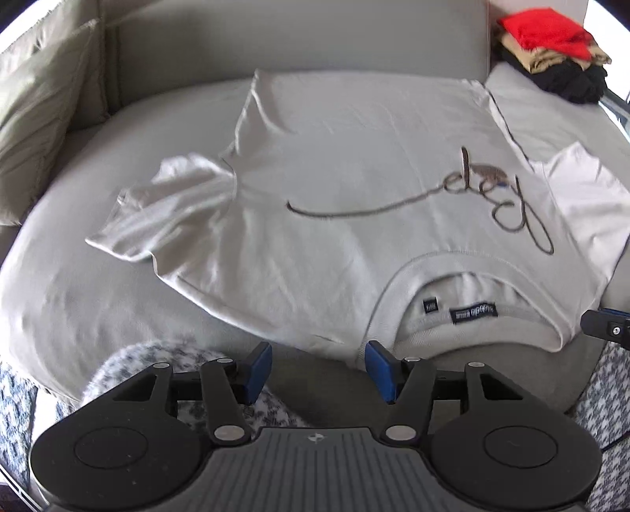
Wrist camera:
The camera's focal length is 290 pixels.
<question>What's the distance from my viewpoint to the point at (365,315)?</question>
<answer>19.3 centimetres.</answer>
<question>Straight-line distance, the grey upholstered sofa seat located at (79,299) to the white cotton T-shirt located at (354,189)?</question>
<answer>28.7 centimetres.</answer>
<question>Let me check the distance from the point at (183,172) to the point at (253,206).</question>
<answer>12.2 centimetres.</answer>
<question>With the point at (341,341) as zero, what's the depth of the white cotton T-shirt located at (354,189)?</question>
<answer>9.1 centimetres.</answer>
<question>What's the camera depth reading for the grey upholstered sofa seat located at (79,299)?</question>
<answer>20.8 centimetres.</answer>
<question>Can you tell how far the point at (523,123) is from the camera?</question>
<answer>37.6 centimetres.</answer>
